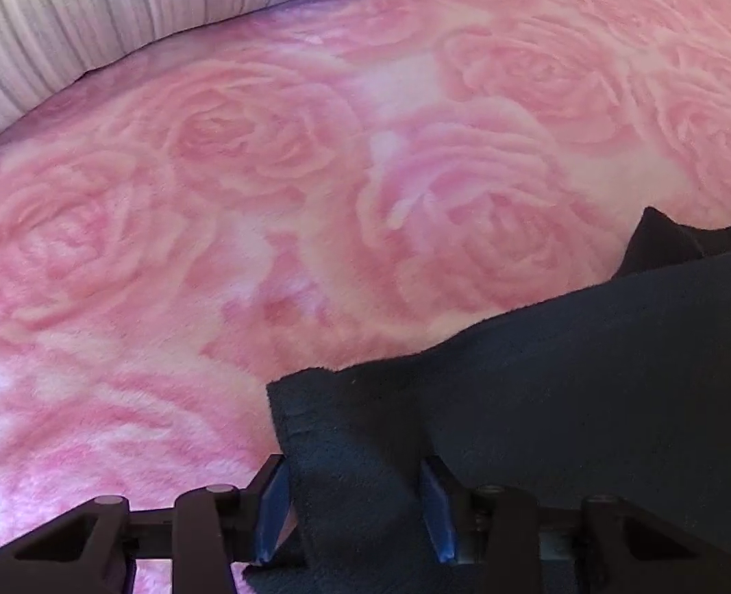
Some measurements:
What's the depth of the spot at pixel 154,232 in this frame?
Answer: 8.1 inches or so.
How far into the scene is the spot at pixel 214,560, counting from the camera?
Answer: 2.8 inches from the camera.
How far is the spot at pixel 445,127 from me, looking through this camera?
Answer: 9.5 inches from the camera.
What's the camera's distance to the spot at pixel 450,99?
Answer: Looks like 9.9 inches.
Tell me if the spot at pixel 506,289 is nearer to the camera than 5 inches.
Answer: No.
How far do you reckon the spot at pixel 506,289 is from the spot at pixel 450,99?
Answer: Around 4.4 inches.
